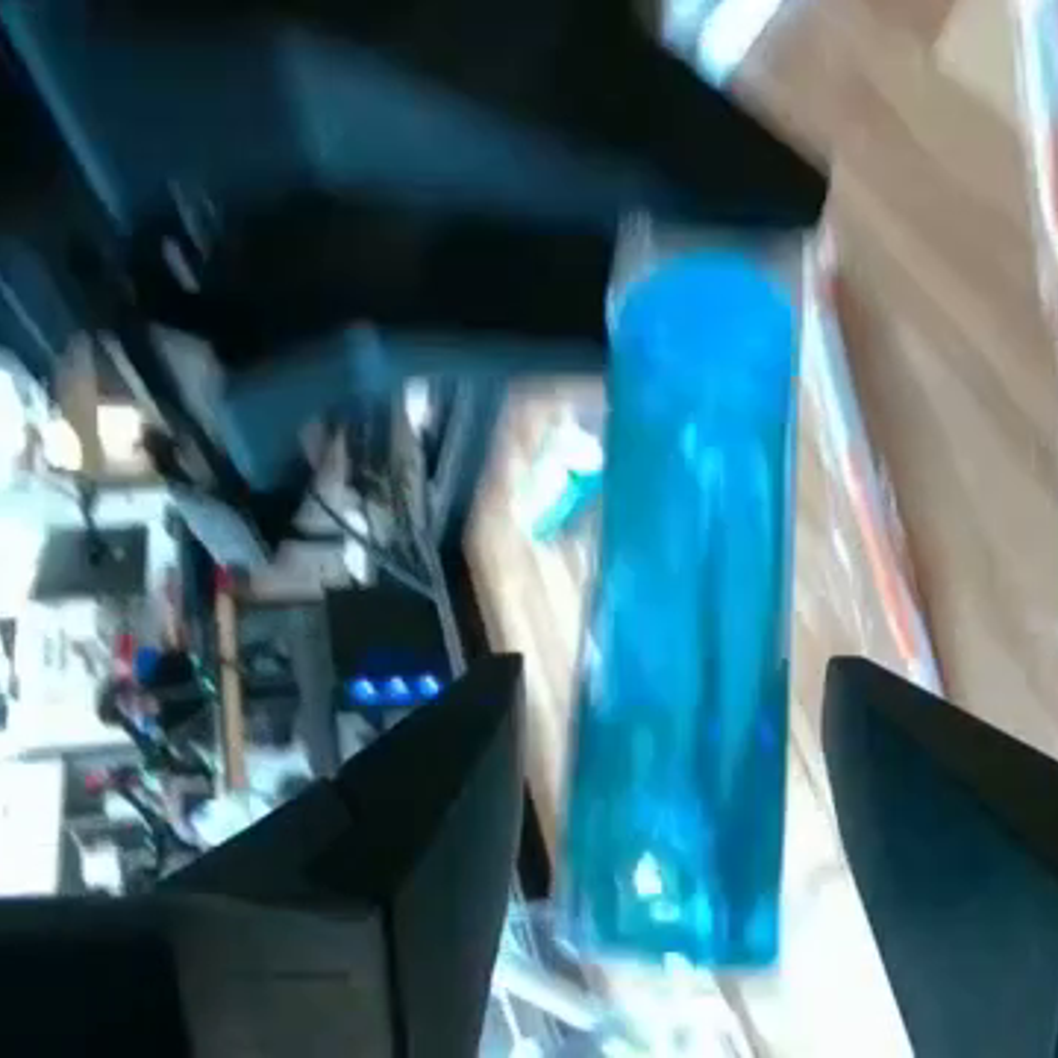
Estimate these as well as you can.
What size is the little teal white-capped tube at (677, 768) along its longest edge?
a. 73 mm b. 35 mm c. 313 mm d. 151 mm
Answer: a. 73 mm
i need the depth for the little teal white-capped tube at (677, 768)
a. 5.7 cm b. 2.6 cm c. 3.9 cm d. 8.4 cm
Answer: d. 8.4 cm
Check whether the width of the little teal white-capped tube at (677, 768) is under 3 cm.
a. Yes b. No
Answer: a. Yes
